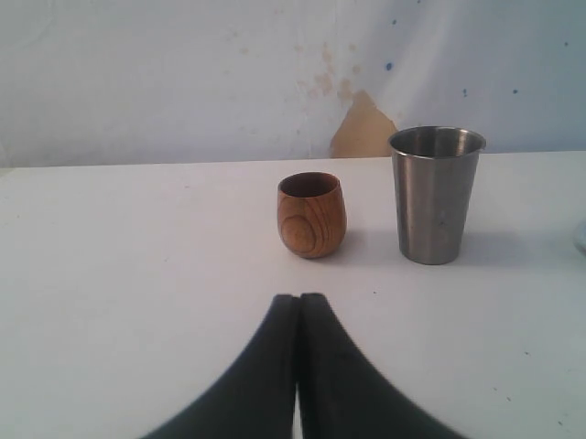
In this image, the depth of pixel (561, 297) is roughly 41 cm.
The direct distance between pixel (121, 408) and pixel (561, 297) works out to 38 cm.
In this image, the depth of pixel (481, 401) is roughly 31 cm.
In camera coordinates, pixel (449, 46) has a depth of 69 cm.
